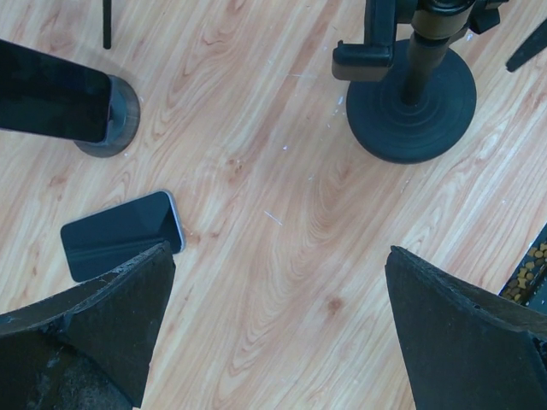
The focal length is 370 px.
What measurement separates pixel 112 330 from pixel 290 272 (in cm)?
28.1

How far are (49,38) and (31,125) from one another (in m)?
0.192

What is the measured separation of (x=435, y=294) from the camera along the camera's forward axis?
0.333ft

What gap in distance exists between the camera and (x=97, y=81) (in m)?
0.358

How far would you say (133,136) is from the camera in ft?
1.363

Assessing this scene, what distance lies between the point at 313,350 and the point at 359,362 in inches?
1.79

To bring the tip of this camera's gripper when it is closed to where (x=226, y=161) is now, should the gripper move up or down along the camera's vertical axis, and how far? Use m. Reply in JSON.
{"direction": "up", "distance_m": 0.064}

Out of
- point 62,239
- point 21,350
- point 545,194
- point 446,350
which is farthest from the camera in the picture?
point 62,239

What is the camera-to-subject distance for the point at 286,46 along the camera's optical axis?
1.218 feet

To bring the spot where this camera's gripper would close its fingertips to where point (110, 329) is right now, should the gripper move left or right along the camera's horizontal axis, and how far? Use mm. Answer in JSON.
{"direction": "left", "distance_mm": 44}

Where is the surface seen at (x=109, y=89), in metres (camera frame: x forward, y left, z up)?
(0.369, 0.162, 0.115)

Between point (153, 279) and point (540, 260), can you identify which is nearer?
point (153, 279)

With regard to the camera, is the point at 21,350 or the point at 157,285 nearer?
the point at 21,350

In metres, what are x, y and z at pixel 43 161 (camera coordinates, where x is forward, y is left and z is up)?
(0.450, 0.277, 0.052)

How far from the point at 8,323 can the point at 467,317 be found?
0.098m

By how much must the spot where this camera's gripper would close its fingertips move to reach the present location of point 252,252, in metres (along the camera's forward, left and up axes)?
(0.230, 0.024, -0.030)

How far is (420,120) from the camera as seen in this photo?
32.4cm

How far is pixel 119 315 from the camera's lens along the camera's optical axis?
0.326 ft

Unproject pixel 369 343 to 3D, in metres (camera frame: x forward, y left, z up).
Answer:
(0.348, -0.092, -0.132)

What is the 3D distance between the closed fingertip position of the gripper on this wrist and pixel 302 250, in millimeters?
219

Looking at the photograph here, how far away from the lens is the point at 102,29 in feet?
1.406

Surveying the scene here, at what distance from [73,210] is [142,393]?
377 mm

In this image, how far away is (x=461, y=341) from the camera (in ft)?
0.283

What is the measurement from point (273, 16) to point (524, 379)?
0.385 m

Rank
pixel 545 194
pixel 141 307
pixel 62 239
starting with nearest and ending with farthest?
pixel 141 307 < pixel 545 194 < pixel 62 239

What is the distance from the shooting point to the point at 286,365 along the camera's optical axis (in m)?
0.369

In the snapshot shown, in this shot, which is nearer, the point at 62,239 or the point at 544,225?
the point at 544,225
